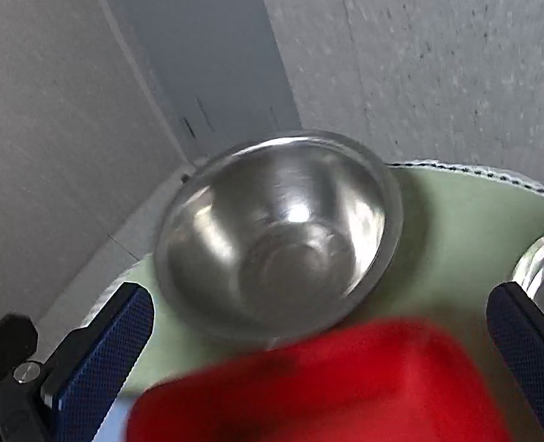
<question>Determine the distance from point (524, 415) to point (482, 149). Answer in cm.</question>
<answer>73.5</answer>
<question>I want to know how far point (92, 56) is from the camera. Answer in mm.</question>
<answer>1398</answer>
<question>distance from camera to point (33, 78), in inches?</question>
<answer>49.2</answer>
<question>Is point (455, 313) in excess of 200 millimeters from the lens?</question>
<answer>Yes.</answer>
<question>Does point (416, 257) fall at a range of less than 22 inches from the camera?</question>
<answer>Yes.</answer>
